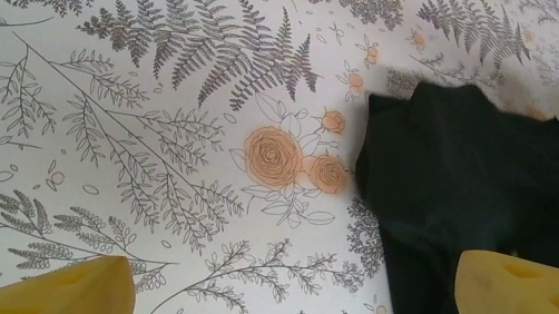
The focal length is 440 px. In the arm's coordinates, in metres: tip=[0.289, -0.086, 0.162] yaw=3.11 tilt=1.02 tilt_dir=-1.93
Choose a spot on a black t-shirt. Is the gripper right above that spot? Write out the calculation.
Black t-shirt: pixel (483, 180)
Spot straight below the gripper: (154, 311)
Error right in the image ≈ 0.174 m
Error up in the image ≈ 0.073 m
Image right, in the arm's axes = (cos(yaw), sin(yaw)) = (cos(3.11), sin(3.11)) = (-1.000, 0.032)
Image up, in the arm's axes = (-sin(yaw), cos(yaw)) = (-0.032, -1.000)
Move = error right * image right + error up * image up = 0.174 * (-1.000, 0.032) + 0.073 * (-0.032, -1.000) = (-0.176, -0.067) m
Target = tip + move = (0.289, -0.086) + (-0.176, -0.067) = (0.113, -0.153) m
Length of the move = sqrt((-0.176)^2 + (-0.067)^2) = 0.188 m
Lined up (within 0.02 m)? 0.188 >= 0.02, so no
